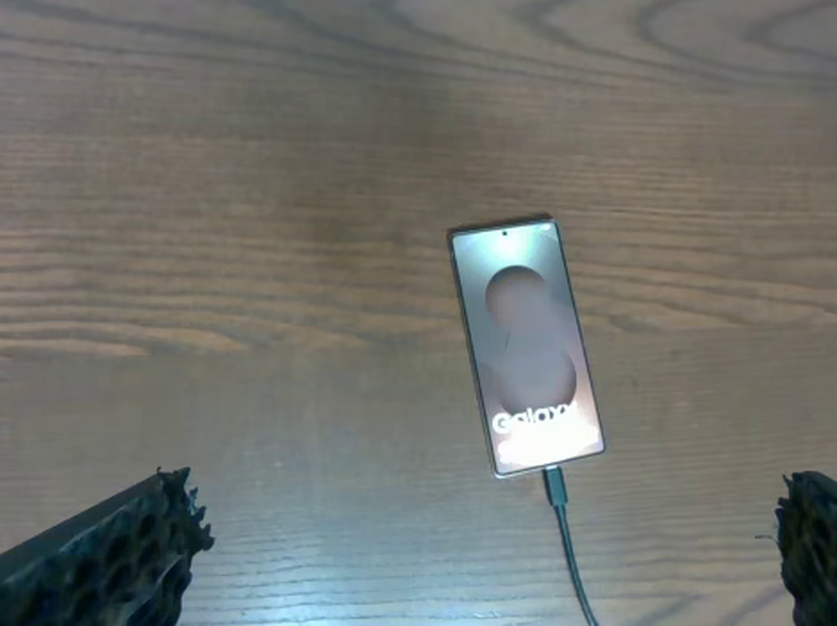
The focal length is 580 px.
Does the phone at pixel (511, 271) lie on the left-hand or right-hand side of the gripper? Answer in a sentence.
Measured against the claw, the phone lies right.
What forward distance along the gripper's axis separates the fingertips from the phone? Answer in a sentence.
The forward distance from the fingertips along the approach axis to the phone is 290 mm.
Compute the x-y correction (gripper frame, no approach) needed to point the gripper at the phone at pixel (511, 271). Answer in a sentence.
The in-plane displacement from the gripper axis to the phone at pixel (511, 271) amounts to 25 mm right and 79 mm down.
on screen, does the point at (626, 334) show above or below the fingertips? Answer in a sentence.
The point at (626, 334) appears above the fingertips in the picture.
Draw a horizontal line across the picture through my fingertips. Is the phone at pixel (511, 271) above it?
Yes.
